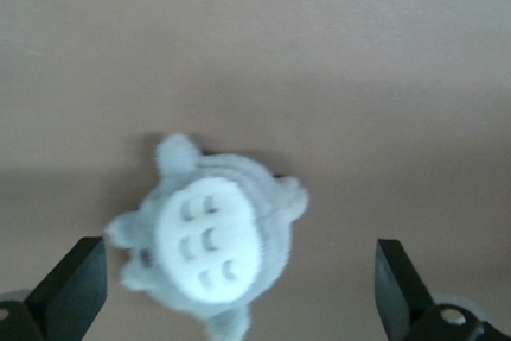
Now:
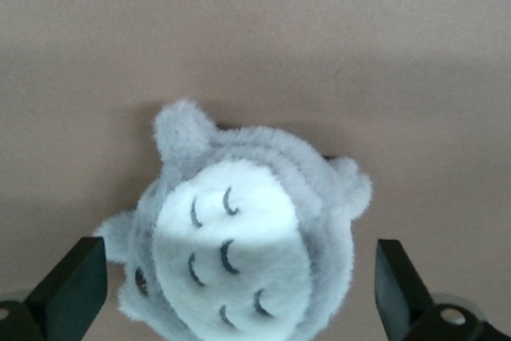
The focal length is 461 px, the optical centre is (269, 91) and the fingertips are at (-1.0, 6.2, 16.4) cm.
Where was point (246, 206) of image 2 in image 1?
[220, 207]
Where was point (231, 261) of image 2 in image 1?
[210, 242]
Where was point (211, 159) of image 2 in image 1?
[197, 176]
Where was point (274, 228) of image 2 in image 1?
[239, 222]
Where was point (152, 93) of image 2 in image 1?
[153, 126]
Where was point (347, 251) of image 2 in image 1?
[286, 239]
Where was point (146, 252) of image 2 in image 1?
[148, 238]
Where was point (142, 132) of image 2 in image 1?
[146, 154]
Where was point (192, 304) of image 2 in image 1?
[182, 271]
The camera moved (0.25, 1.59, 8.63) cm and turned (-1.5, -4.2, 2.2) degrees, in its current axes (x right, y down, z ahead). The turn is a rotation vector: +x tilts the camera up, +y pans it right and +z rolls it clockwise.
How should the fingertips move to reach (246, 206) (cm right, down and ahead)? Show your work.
Match in image 1: (220, 207)
Lens distortion: small, but the parallax is too slight for a reliable depth
Estimated depth ≈ 15.3 cm
Right of the camera = (x - centre x) * depth / focal length = (246 - 269) * 15.3 / 461 = -0.8 cm
Down from the camera = (y - centre y) * depth / focal length = (206 - 91) * 15.3 / 461 = 3.8 cm
From the fingertips = (right, down, depth) - fingertips = (-0.8, 3.8, 15.3) - (-1.0, 6.2, 16.4) = (0.2, -2.4, -1.1) cm
Between the fingers? no
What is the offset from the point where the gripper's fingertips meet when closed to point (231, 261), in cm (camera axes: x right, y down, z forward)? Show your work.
Match in image 1: (210, 242)
Lens distortion: small
With the camera's turn undone = (210, 242) rotated by (1.5, 4.2, -2.2) degrees = (250, 229)
Shift in y = 229 - 261 = -32 px
Pixels from centre = 229 - 91 = 138 px
Depth = (focal length * move down - pixels from centre * move ahead) / shift = (461 * 1.59 - 138 * 8.63) / (-32) = (732.99 - 1190.94) / (-32) = -457.95 / (-32) = 14.3 cm
Right of the camera = (x - centre x) * depth / focal length = (231 - 269) * 14.3 / 461 = -1.2 cm
Down from the camera = (y - centre y) * depth / focal length = (261 - 91) * 14.3 / 461 = 5.3 cm
From the fingertips = (right, down, depth) - fingertips = (-1.2, 5.3, 14.3) - (-1.0, 6.2, 16.4) = (-0.2, -0.9, -2.1) cm
Between the fingers? maybe
